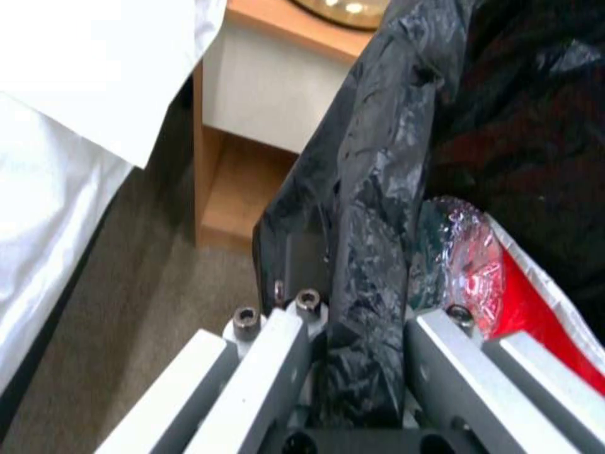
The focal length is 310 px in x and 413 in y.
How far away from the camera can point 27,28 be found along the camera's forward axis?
0.159 meters

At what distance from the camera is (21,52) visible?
0.526 ft

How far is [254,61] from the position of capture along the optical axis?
421mm

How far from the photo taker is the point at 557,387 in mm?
64

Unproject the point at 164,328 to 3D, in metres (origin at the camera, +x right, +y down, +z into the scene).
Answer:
(-0.268, 0.151, 0.602)

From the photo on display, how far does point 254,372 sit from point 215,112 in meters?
0.460

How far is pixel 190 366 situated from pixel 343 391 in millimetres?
38

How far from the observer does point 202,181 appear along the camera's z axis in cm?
58.9

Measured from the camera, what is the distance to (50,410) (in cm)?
49.6

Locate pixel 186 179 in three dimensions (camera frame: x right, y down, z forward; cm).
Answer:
(-29.3, -9.1, 78.2)

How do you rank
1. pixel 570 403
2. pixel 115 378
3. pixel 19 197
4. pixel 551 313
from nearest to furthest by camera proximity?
pixel 570 403 < pixel 19 197 < pixel 551 313 < pixel 115 378

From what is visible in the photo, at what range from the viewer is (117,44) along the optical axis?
19.2 cm

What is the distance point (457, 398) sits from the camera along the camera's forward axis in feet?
0.220

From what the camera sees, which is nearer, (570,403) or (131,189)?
(570,403)

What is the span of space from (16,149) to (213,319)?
499 millimetres

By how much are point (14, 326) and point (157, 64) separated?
6.08 inches

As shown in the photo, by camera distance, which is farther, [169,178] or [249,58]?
[169,178]

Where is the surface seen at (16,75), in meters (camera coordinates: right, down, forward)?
(-0.152, -0.061, 0.162)

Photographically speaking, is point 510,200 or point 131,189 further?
point 131,189

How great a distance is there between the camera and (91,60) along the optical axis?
186mm

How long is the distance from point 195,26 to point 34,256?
15.6 centimetres

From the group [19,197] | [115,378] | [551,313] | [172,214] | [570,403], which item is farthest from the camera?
[172,214]

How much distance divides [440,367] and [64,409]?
63.7cm
